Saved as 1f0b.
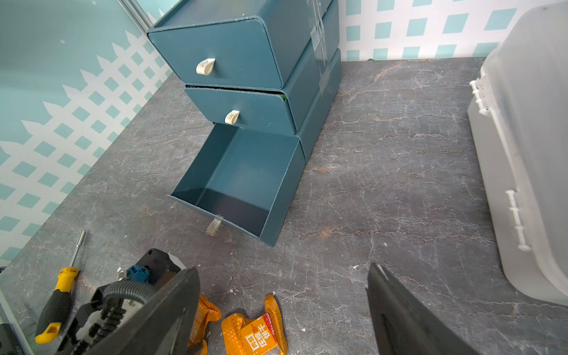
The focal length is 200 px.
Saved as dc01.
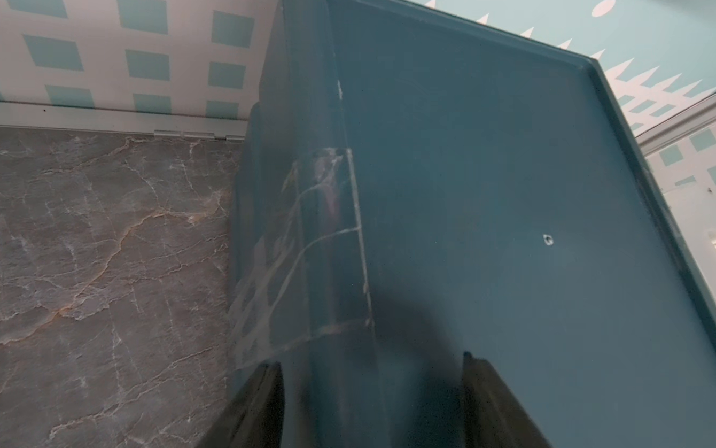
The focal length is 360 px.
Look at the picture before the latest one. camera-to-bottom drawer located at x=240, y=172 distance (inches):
15
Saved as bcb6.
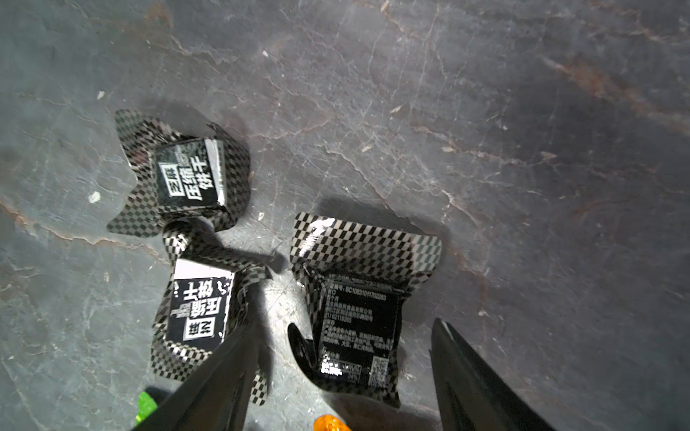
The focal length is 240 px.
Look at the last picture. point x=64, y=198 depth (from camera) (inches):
6
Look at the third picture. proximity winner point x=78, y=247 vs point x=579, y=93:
point x=579, y=93
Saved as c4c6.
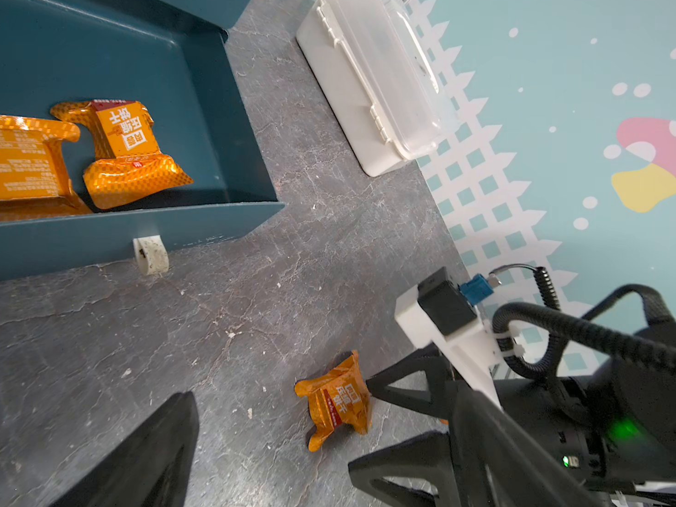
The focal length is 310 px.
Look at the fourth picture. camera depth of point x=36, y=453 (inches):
6
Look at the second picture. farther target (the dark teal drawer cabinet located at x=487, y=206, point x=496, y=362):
dark teal drawer cabinet located at x=487, y=206
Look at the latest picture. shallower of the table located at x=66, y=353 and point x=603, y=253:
table located at x=66, y=353
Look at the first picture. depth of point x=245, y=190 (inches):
14
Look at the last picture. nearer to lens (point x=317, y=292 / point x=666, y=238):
point x=317, y=292
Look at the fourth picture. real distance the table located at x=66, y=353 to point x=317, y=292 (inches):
8
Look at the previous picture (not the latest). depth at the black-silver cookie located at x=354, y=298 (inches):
4
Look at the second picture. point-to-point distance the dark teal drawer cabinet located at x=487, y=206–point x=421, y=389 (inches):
3
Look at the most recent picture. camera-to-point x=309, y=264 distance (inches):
13
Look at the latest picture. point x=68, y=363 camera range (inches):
6
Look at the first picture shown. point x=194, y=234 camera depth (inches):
14
